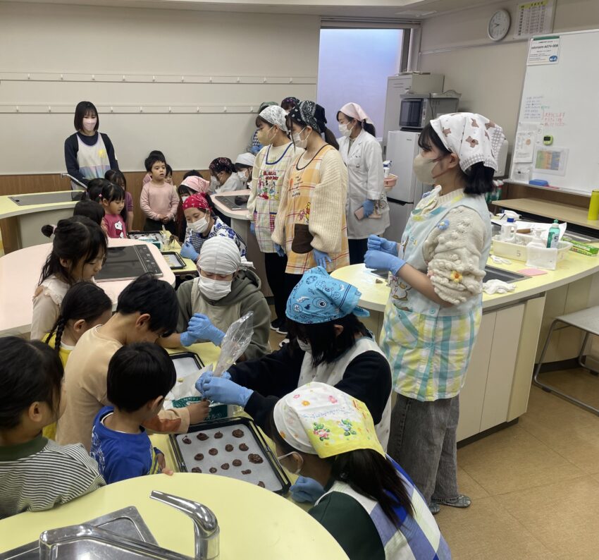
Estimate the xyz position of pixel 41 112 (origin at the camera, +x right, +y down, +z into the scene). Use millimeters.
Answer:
(-2563, -1661, 5176)

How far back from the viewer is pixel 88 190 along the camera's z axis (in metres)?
3.65

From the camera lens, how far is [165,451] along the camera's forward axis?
1.38 meters

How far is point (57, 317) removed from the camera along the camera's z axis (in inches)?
71.9

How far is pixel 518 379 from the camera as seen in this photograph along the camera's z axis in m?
2.55

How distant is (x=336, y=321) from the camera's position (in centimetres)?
141

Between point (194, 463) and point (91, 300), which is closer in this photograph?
point (194, 463)

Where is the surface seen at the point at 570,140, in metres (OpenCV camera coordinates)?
(2.21, -1.14, 4.25)

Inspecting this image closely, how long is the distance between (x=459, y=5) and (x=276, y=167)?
3438 millimetres

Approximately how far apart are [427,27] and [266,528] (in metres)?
6.41

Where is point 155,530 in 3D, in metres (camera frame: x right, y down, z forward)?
(-0.24, 0.42, 0.88)

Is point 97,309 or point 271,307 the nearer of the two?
point 97,309

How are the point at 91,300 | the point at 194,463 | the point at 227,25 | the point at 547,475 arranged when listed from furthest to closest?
the point at 227,25 > the point at 547,475 > the point at 91,300 > the point at 194,463

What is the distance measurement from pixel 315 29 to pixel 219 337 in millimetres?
4974

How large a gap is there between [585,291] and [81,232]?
287 centimetres

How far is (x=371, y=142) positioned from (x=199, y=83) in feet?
8.95

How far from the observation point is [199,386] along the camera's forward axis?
144cm

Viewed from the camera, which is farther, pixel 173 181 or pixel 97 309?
pixel 173 181

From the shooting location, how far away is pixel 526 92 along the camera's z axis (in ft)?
15.0

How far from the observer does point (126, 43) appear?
530 cm

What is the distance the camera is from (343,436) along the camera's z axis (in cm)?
96

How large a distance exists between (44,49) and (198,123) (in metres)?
1.60

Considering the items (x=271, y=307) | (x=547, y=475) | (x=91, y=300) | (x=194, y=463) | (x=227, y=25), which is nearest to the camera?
(x=194, y=463)
